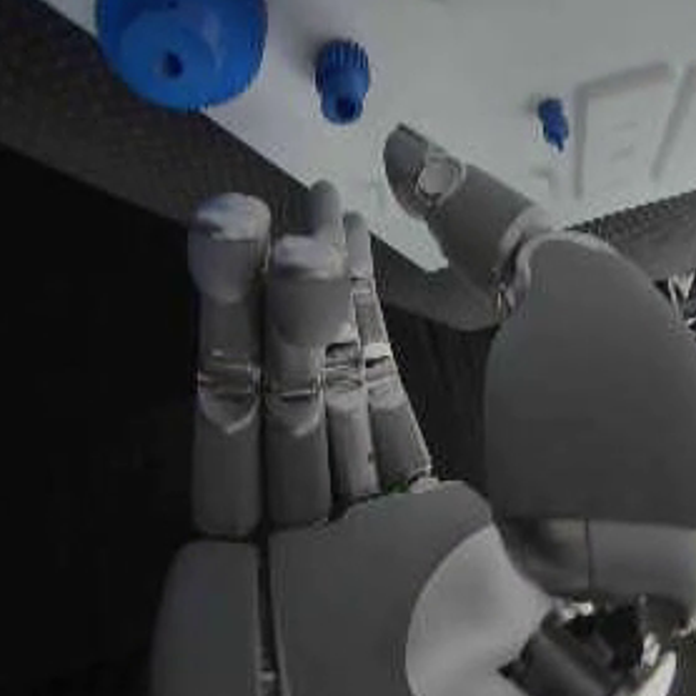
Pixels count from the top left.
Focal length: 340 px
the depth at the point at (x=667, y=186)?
~17.8 centimeters

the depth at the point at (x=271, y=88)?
~12.9 centimeters

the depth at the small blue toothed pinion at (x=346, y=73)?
~10.2 centimeters

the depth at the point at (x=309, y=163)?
~17.8 centimeters

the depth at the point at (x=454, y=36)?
~10.2 centimeters

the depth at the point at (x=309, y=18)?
~9.9 centimeters

